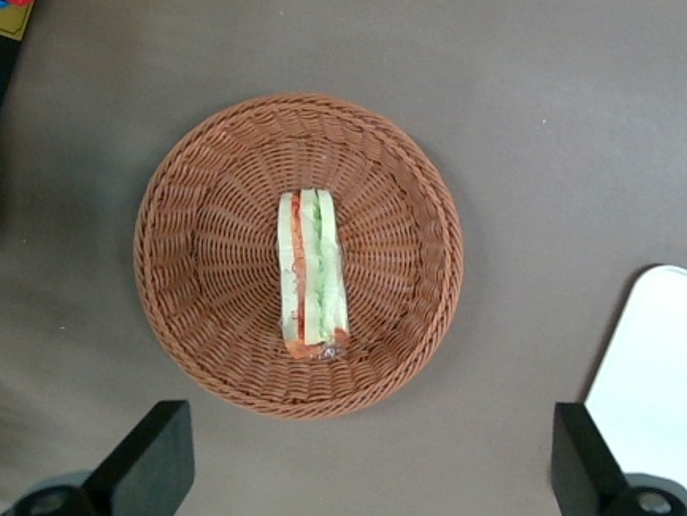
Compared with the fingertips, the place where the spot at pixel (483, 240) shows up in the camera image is higher.
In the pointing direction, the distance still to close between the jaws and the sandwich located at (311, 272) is 34.2 cm.
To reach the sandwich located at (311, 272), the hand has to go left.
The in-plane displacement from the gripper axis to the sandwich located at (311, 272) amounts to 7.8 cm to the left and 5.4 cm down.
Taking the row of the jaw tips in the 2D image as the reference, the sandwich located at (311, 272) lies above it.
